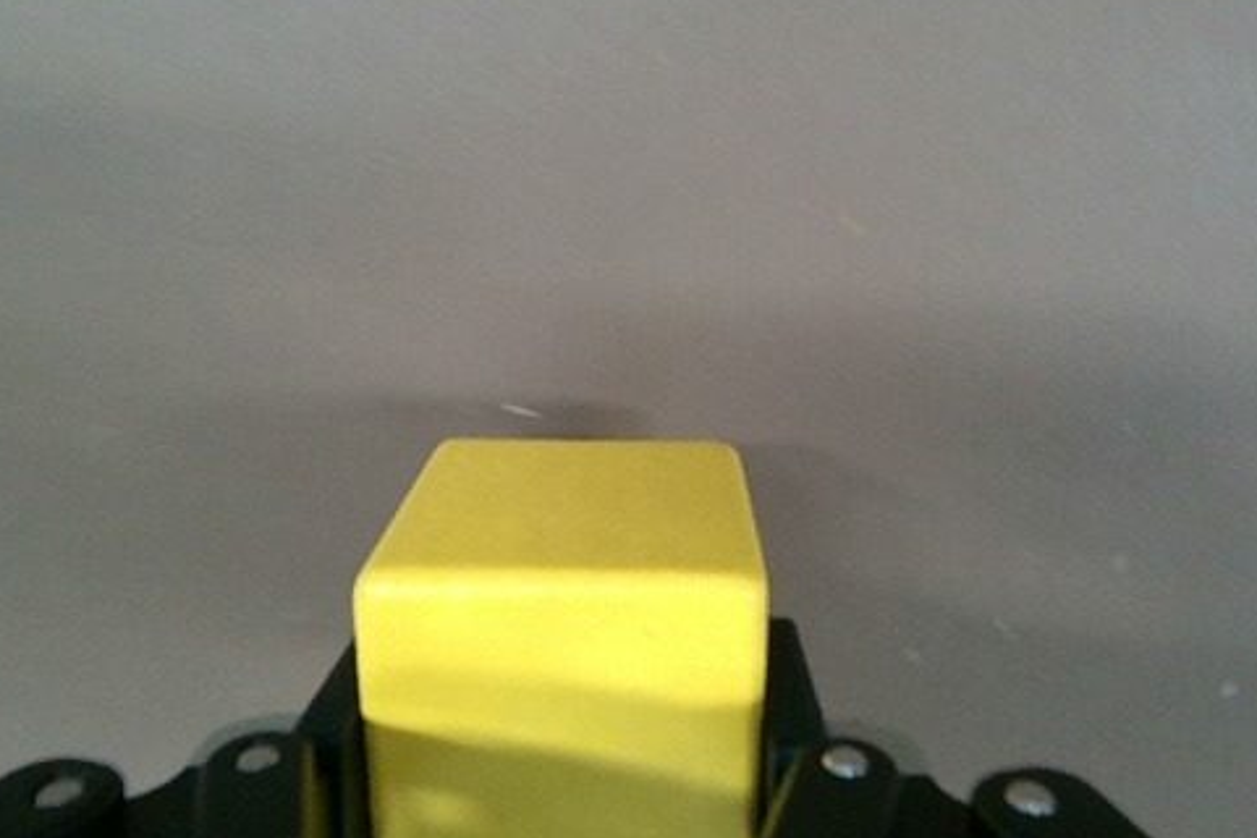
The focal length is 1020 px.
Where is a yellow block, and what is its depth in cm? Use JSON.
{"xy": [561, 595], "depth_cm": 12.1}
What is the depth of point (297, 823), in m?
0.106
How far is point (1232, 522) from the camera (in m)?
0.195
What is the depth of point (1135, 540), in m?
0.196
